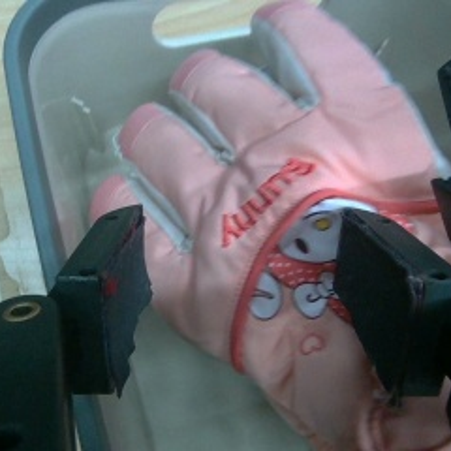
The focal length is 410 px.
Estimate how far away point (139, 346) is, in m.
0.184
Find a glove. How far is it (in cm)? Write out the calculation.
Location: (292, 141)
Endpoints: (216, 355), (430, 141)
Apparent span = √((430 − 216)² + (355 − 141)²) = 303 px
Physical span ≈ 7.4 cm
Depth = focal length × physical span / apparent span = 410 × 7.4 / 303 = 10.0 cm
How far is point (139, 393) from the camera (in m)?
0.178
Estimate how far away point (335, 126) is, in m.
0.104
